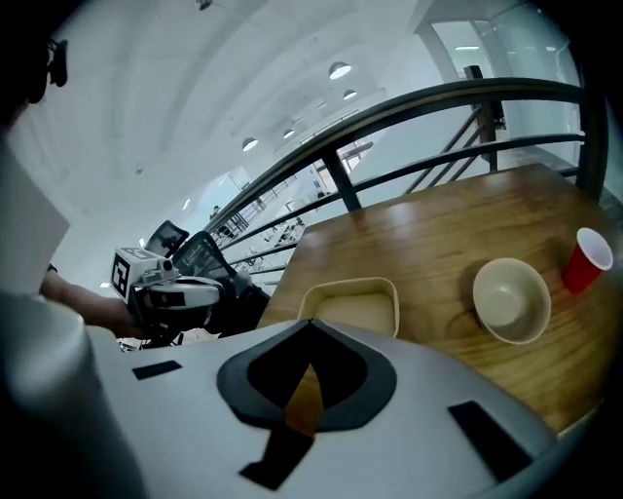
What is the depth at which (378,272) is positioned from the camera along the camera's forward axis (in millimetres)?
296

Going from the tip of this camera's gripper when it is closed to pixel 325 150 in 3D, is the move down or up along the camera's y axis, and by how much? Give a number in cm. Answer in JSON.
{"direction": "up", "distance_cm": 39.5}

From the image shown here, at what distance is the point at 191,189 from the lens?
3271 mm

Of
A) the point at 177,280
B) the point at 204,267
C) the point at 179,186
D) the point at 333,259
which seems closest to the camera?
the point at 177,280

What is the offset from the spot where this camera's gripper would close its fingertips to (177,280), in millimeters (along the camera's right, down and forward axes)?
(-212, -1, 83)

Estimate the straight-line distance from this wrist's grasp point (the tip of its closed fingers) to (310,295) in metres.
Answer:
0.202

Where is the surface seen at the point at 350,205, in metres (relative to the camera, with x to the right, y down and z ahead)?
(0.170, -0.183, 0.595)

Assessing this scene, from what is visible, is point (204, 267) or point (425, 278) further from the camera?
point (204, 267)

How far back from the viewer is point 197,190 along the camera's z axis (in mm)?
3459

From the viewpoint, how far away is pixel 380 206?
0.462 meters

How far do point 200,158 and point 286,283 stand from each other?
15.667 ft

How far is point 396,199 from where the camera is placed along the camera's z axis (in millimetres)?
438

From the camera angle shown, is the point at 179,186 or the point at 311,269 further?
the point at 179,186

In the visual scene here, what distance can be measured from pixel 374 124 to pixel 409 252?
39.6 cm

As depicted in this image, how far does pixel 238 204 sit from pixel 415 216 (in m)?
0.794

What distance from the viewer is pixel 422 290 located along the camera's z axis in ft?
0.703

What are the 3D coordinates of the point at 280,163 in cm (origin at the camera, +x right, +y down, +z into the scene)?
(-11.9, -33.9, 53.1)

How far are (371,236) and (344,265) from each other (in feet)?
0.377

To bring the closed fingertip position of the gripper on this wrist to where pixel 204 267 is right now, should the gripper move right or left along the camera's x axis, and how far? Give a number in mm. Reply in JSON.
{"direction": "left", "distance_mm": 704}

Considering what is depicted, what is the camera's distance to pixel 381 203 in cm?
47.0

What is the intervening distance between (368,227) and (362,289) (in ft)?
0.722

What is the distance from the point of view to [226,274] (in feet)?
3.008

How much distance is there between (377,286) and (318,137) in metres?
0.490

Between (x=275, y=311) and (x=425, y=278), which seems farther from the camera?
(x=275, y=311)

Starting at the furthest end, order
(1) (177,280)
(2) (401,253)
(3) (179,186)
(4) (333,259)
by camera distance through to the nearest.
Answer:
(3) (179,186) → (4) (333,259) → (2) (401,253) → (1) (177,280)

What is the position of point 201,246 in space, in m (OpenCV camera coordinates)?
(-0.716, -0.015, 0.828)

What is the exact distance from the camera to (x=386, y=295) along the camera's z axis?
0.800ft
